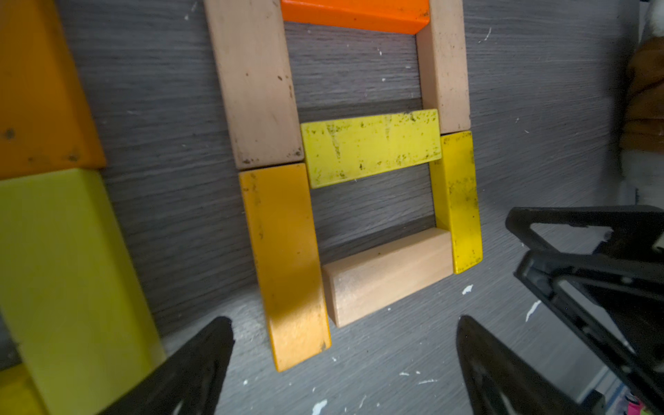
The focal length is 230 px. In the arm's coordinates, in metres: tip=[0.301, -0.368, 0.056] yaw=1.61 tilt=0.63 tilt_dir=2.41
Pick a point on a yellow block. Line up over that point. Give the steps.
Yellow block: at (275, 189)
Spot straight below the gripper: (317, 306)
Error right in the picture ≈ -0.021 m
Error up in the picture ≈ 0.055 m
Picture right, in the arm's axes = (cos(yaw), sin(yaw)) = (cos(1.61), sin(1.61)) = (-0.039, 0.999)
Picture up, in the arm's axes = (-sin(yaw), cos(yaw)) = (-0.999, -0.039)
Move = error right × picture right + error up × picture up = -0.021 × (-0.039, 0.999) + 0.055 × (-0.999, -0.039) = (-0.054, -0.023) m
New position = tip + move = (0.301, -0.368) + (-0.054, -0.023) = (0.247, -0.391) m
Distance to move = √((-0.054)² + (-0.023)²) = 0.059 m
Lined up to begin with (within 0.02 m)? 0.059 ≥ 0.02, so no
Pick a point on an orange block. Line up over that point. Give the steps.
Orange block: at (397, 16)
Spot straight below the gripper: (317, 306)
Error right in the picture ≈ 0.046 m
Error up in the picture ≈ 0.144 m
Picture right, in the arm's axes = (cos(yaw), sin(yaw)) = (cos(1.61), sin(1.61)) = (-0.039, 0.999)
Picture up, in the arm's axes = (-sin(yaw), cos(yaw)) = (-0.999, -0.039)
Move = error right × picture right + error up × picture up = 0.046 × (-0.039, 0.999) + 0.144 × (-0.999, -0.039) = (-0.146, 0.040) m
New position = tip + move = (0.301, -0.368) + (-0.146, 0.040) = (0.155, -0.328) m
Distance to move = √((-0.146)² + 0.040²) = 0.151 m
Lined up to begin with (within 0.02 m)? 0.151 ≥ 0.02, so no
